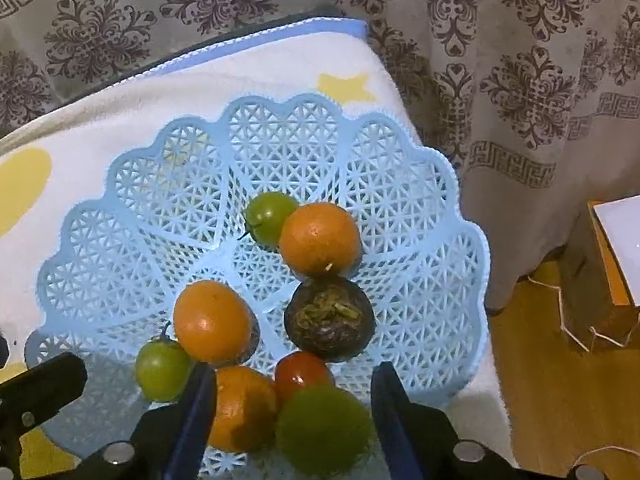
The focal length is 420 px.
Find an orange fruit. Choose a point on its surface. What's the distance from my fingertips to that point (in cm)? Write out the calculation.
Where the fingertips would meet: pixel (293, 384), depth: about 12.9 cm
Orange fruit: pixel (213, 322), depth: about 18.5 cm
Forward = object depth - fingertip depth = 18.5 - 12.9 = 5.6 cm
Right of the fingertips: about -3.6 cm
Down from the fingertips: about -1.3 cm
Total distance = sqrt(forward^2 + right^2 + down^2) = sqrt(5.6^2 + (-3.6)^2 + (-1.3)^2) = 6.8 cm
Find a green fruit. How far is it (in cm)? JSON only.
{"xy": [322, 429], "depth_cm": 13.9}
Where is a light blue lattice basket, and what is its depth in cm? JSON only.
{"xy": [167, 227], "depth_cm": 24.0}
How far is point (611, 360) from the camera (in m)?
0.715
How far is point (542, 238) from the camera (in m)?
0.772
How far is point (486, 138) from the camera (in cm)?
49.4
